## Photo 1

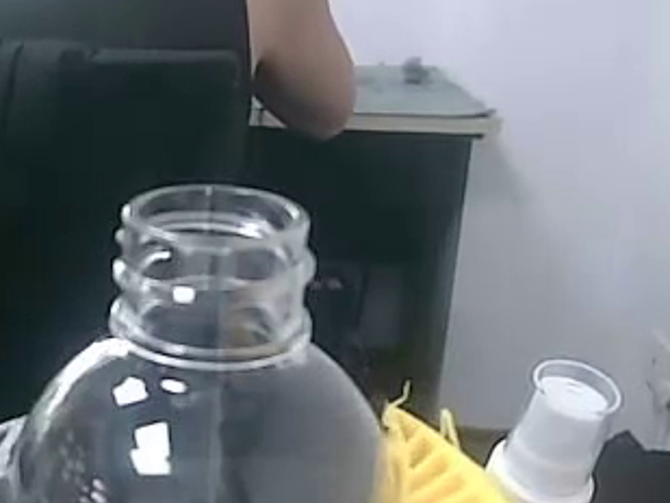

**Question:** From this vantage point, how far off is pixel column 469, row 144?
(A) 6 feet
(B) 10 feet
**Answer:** A

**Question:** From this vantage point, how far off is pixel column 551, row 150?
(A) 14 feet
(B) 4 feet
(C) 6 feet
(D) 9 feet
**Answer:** C

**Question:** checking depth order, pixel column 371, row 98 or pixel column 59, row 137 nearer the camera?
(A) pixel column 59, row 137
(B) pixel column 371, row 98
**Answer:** A

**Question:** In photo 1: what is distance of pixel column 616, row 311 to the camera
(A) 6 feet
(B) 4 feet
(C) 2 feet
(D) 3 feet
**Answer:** A

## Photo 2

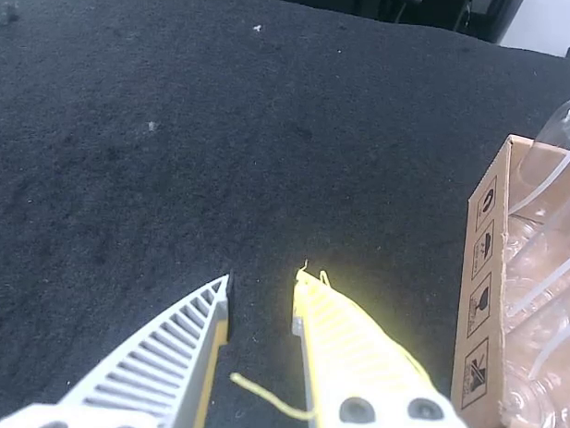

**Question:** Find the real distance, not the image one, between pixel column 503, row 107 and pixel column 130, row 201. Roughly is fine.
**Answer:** 1 foot

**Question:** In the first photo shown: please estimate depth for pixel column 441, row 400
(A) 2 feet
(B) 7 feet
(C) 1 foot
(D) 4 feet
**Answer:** B

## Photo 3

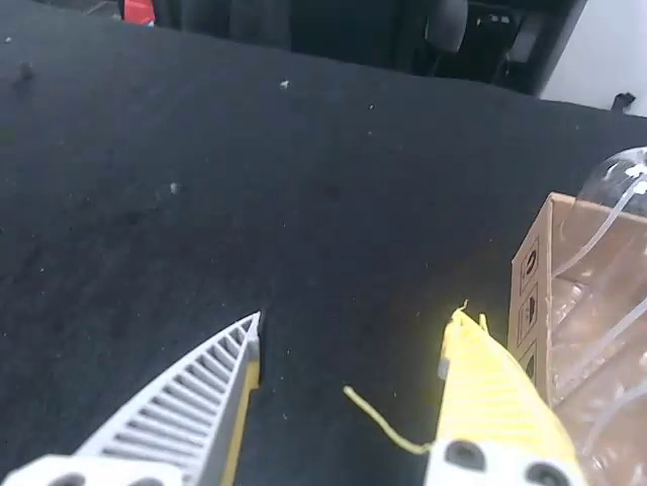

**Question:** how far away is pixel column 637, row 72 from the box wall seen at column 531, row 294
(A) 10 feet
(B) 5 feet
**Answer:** B

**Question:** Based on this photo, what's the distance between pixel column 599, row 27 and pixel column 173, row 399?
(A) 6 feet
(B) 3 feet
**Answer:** A

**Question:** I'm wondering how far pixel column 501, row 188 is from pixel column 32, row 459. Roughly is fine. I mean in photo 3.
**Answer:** 1 foot

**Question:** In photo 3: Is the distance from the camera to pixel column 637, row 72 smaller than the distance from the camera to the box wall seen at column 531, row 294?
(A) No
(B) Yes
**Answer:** A

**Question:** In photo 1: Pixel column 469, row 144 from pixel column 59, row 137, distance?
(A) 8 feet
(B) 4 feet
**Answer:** B

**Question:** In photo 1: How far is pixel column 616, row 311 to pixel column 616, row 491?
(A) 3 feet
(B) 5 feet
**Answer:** B

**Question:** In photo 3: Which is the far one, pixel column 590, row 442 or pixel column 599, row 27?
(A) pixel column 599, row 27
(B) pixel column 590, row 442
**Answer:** A

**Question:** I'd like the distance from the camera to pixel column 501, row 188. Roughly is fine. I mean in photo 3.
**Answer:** 1 foot

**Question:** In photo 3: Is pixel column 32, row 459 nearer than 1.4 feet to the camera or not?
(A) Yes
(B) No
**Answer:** A

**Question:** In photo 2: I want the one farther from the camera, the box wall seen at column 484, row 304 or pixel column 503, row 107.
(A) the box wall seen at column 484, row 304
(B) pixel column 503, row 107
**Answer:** B

